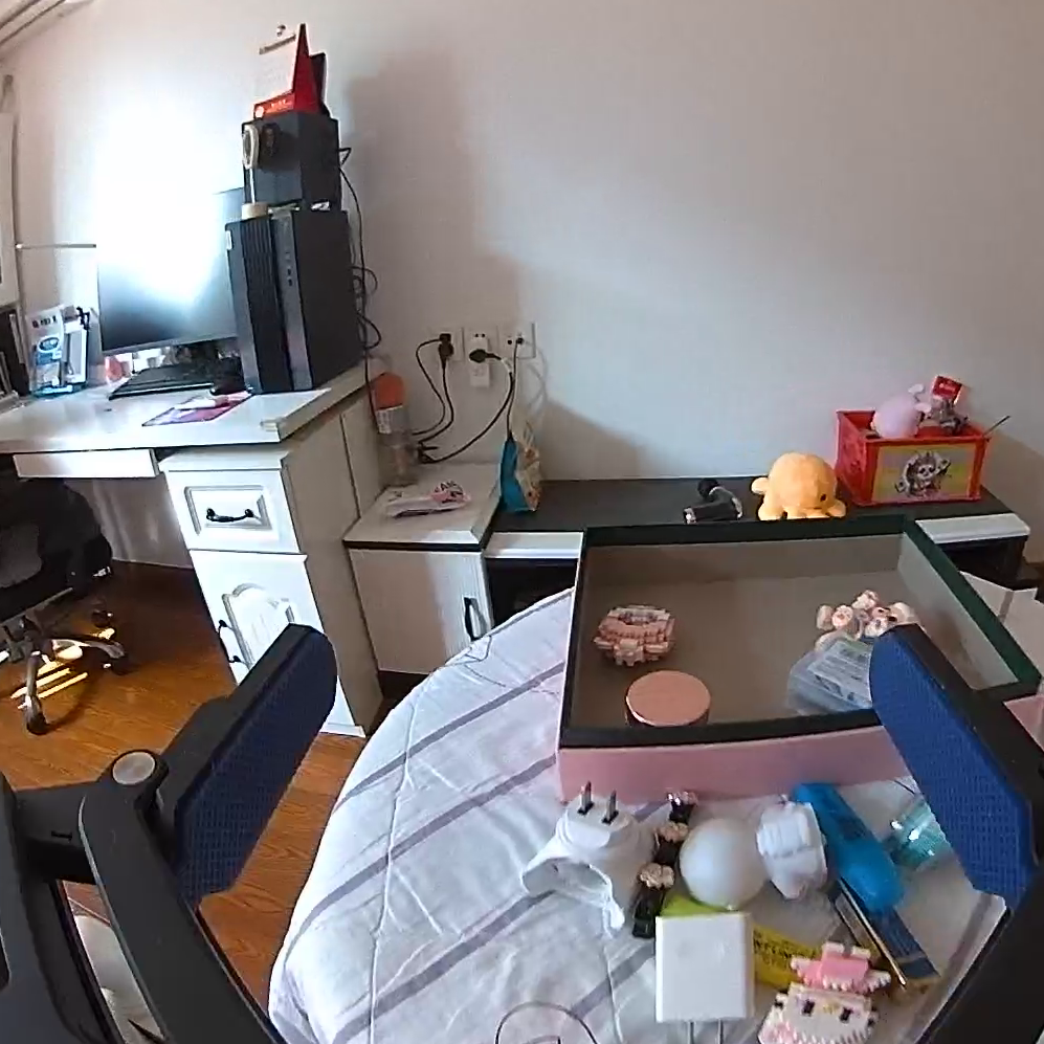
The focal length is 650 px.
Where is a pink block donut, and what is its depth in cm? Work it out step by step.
Location: (635, 631)
Edges: (594, 636), (673, 636)
Span in the image = 673 − 594 = 79 px
Actual span ≈ 5.4 cm
Depth = focal length × actual span / span in the image = 650 × 5.4 / 79 = 44.4 cm
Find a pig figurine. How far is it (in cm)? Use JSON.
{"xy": [864, 617], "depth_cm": 40.3}
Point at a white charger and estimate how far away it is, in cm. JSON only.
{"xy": [703, 969], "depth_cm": 19.0}
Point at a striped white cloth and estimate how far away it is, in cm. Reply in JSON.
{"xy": [445, 906], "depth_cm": 24.5}
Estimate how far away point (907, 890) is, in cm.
23.3
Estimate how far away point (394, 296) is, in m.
1.474
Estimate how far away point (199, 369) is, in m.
1.398
